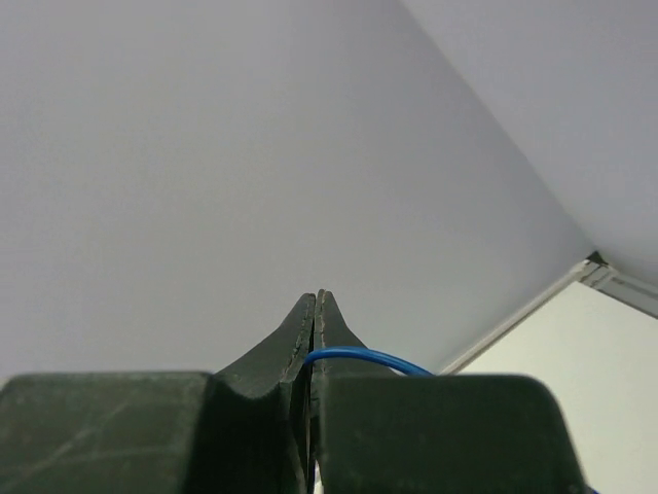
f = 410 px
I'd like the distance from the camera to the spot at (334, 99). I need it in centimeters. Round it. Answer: 67 centimeters
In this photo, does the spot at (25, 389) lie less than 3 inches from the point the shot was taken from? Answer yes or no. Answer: yes
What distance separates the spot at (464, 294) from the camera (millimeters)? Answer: 748 millimeters
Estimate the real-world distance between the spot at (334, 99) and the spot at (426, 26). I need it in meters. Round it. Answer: 0.18 meters
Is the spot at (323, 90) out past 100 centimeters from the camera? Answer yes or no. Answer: no
